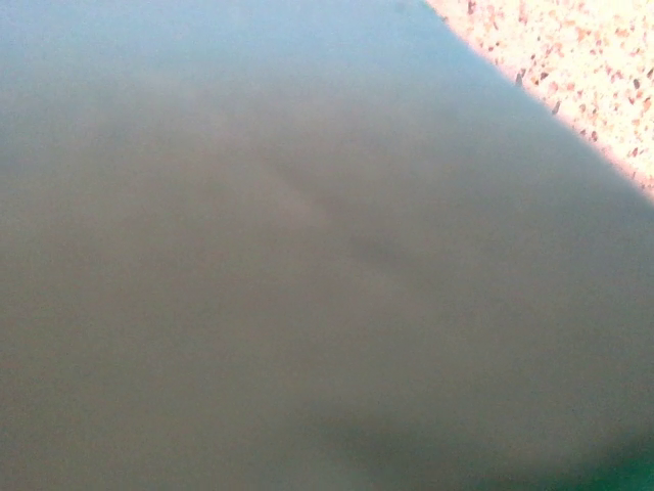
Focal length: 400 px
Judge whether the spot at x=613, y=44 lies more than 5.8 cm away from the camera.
yes
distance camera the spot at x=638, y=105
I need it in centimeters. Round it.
13
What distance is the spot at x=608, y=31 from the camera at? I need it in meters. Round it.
0.13
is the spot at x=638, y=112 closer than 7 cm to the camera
no
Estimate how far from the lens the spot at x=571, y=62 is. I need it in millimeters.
123
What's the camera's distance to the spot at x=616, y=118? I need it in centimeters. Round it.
13
